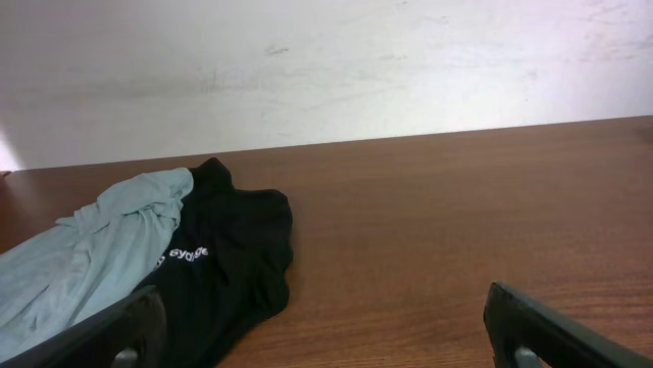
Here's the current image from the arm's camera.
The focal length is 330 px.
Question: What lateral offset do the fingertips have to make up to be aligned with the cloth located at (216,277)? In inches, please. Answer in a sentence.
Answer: The lateral offset of the cloth located at (216,277) from the gripper fingertips is 4.0 in left.

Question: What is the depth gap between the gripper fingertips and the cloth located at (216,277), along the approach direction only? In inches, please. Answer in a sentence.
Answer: The axial distance from the jaws to the cloth located at (216,277) is 6.5 in.

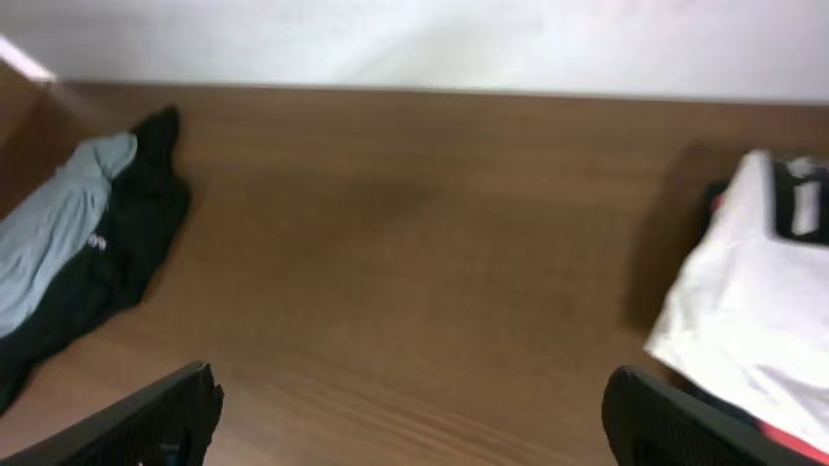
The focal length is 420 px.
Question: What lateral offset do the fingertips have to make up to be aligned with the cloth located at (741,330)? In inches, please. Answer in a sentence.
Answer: The lateral offset of the cloth located at (741,330) from the gripper fingertips is 9.3 in right.

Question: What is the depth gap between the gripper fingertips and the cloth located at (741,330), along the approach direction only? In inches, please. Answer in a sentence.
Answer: The axial distance from the jaws to the cloth located at (741,330) is 6.8 in.

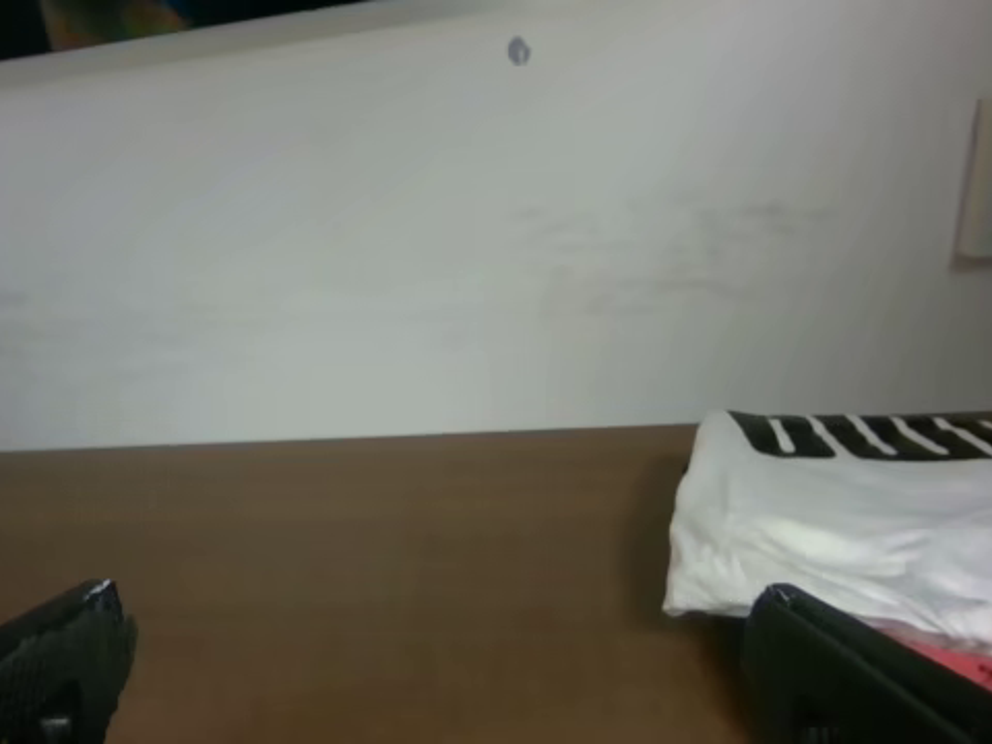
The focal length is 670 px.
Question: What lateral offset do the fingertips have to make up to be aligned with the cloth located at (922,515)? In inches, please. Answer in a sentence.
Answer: The lateral offset of the cloth located at (922,515) from the gripper fingertips is 10.0 in right.

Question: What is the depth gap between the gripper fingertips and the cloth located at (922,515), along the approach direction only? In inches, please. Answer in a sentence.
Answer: The axial distance from the jaws to the cloth located at (922,515) is 8.5 in.

